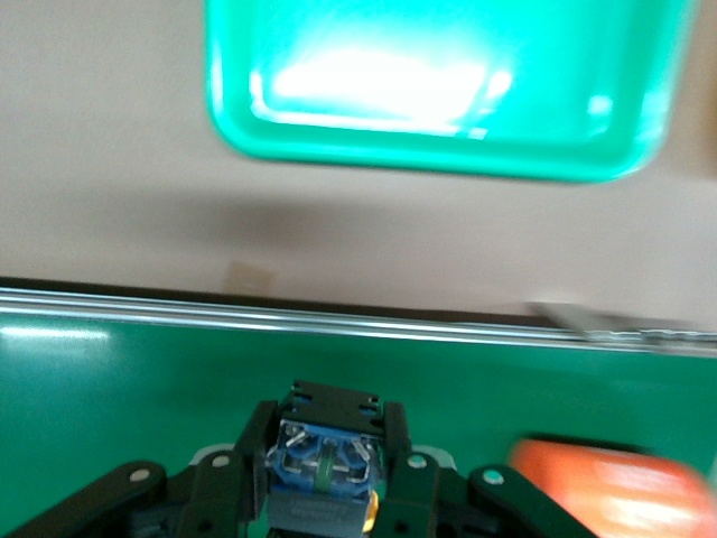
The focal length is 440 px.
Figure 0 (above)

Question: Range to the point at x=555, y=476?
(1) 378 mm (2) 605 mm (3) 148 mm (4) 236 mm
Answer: (4)

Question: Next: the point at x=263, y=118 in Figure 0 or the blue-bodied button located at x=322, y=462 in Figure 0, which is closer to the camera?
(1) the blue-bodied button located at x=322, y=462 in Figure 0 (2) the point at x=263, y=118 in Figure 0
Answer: (1)

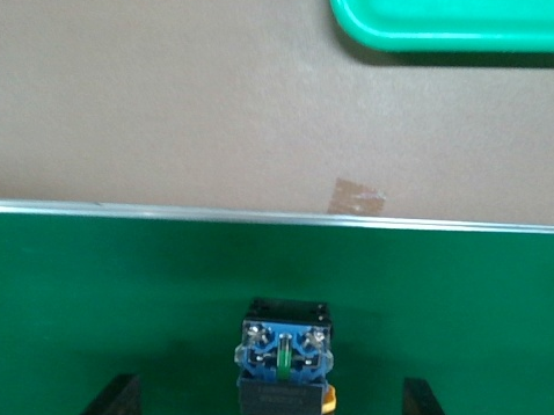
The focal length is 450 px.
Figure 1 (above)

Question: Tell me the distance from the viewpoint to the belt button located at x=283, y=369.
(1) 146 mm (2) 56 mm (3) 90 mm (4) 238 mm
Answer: (1)

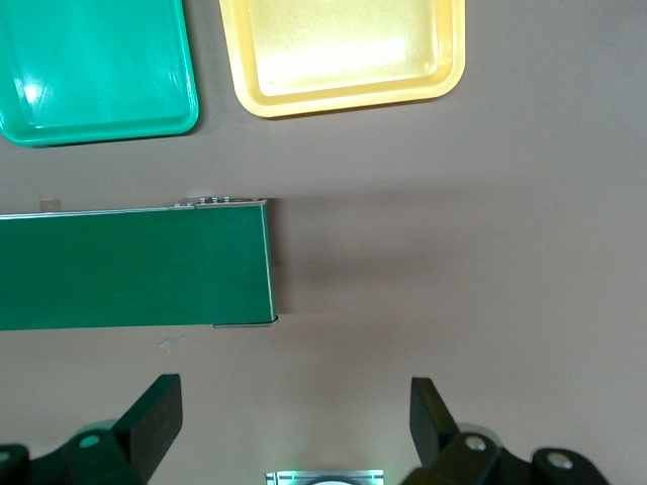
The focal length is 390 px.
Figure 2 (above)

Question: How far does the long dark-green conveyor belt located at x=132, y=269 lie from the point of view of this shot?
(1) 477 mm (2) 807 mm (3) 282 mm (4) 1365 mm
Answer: (1)

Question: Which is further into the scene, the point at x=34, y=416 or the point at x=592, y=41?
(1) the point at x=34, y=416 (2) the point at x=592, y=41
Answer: (1)

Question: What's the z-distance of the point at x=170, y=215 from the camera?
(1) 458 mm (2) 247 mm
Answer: (1)

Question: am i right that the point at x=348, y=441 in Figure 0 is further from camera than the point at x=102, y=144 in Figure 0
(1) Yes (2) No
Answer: (2)

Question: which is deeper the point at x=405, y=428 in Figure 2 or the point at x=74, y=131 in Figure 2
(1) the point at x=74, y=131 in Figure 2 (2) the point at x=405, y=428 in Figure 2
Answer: (2)

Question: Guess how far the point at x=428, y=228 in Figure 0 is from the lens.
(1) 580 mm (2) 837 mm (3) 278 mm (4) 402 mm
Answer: (3)

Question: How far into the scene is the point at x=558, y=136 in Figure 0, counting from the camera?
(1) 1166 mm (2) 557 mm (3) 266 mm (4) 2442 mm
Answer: (3)

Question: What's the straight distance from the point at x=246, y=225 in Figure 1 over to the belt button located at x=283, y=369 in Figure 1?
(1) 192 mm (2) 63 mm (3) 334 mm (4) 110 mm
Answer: (2)

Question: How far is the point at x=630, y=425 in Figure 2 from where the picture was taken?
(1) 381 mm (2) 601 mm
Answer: (2)

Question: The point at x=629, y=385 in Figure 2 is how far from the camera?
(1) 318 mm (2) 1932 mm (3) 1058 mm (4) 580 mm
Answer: (4)

